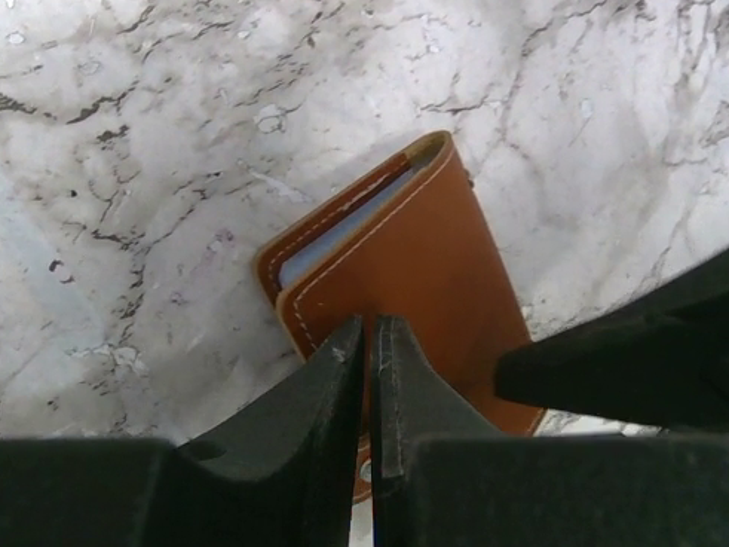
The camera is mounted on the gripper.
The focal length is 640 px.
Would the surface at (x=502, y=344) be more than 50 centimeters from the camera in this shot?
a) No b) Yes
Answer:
a) No
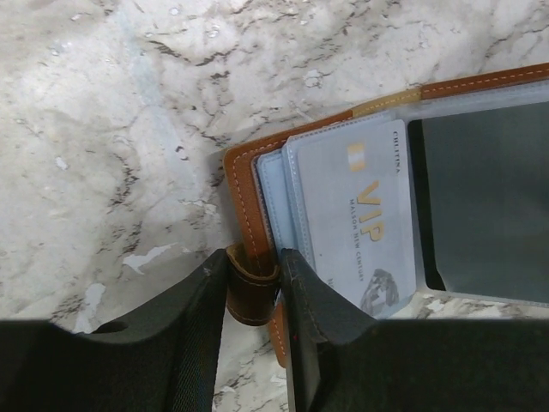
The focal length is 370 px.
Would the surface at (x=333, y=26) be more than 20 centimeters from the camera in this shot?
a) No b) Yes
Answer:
a) No
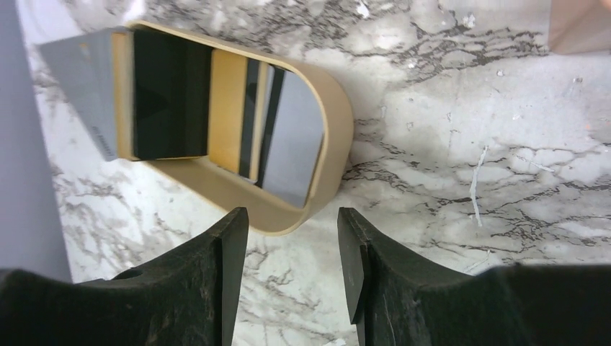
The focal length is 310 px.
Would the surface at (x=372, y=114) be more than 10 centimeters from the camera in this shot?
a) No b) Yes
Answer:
b) Yes
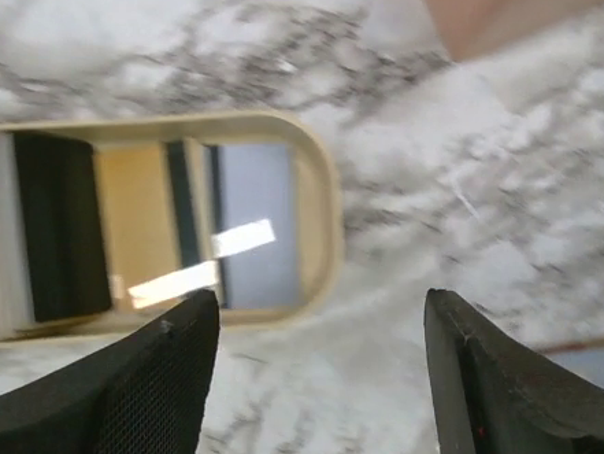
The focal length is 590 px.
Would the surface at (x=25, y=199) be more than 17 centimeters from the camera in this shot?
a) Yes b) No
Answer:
a) Yes
